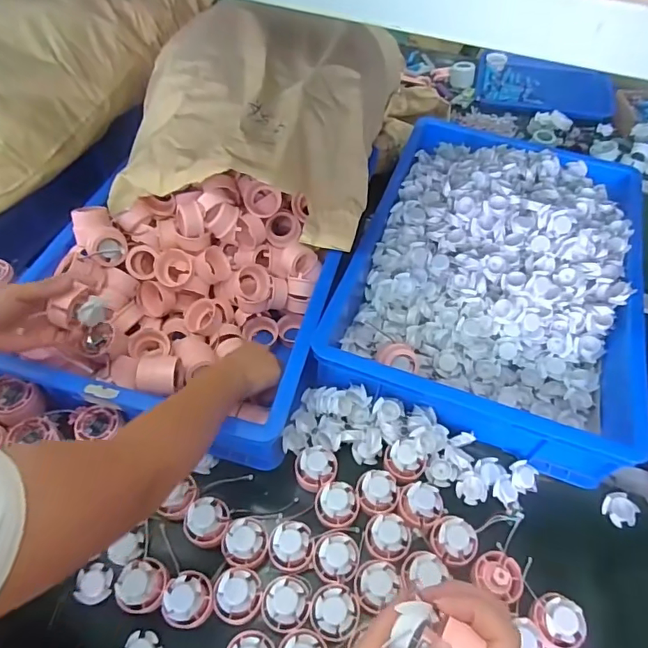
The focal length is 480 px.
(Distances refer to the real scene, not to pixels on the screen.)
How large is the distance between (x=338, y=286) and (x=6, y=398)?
447 mm

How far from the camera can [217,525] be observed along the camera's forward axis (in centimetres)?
57.2

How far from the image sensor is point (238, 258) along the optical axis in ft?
2.394

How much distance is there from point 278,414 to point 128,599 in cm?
24.9

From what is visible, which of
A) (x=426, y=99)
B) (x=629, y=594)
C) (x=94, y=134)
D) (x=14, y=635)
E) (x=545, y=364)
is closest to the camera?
(x=14, y=635)

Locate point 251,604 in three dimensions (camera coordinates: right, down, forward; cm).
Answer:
(-7.8, 30.6, 52.6)

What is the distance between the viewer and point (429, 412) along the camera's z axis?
646 mm

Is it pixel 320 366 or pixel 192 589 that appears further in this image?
pixel 320 366

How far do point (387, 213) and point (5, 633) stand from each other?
0.703 metres

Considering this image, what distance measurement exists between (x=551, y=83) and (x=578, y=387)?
873mm

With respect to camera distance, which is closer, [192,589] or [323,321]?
[192,589]

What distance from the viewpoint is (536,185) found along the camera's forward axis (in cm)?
78.5

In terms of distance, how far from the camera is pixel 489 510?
0.615 meters

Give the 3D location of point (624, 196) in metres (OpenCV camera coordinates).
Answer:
(0.512, -0.216, 0.820)

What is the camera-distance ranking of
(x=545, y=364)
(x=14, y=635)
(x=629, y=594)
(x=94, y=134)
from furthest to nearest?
(x=94, y=134), (x=545, y=364), (x=629, y=594), (x=14, y=635)

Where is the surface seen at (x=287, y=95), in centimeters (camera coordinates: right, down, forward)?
(-5.1, -31.9, 67.8)

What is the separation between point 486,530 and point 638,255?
0.471 meters

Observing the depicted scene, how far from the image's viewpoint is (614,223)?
0.774 metres

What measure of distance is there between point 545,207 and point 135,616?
2.449 feet

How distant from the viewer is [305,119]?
0.658m

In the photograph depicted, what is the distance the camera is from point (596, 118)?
117.7 cm

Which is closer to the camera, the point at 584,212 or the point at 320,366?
the point at 320,366

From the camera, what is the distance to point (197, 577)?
54.1 centimetres
